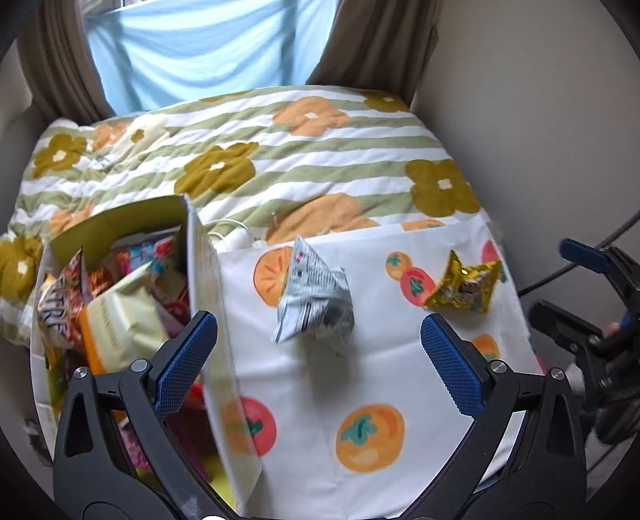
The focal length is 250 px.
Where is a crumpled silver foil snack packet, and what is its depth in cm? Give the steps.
Location: (316, 300)
Edge pixels: (284, 289), (353, 306)
Size in pixels = sqrt((353 - 284)^2 + (306 - 289)^2) = 71 px
Physical size: about 7.1 cm
Distance from the camera = focal length * physical size / size in pixels = 250 * 7.1 / 71 = 25.0 cm
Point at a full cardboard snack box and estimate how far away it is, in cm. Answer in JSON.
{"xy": [200, 256], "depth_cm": 21.8}
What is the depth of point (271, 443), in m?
0.21
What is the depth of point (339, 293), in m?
0.23
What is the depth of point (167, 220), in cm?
23.2
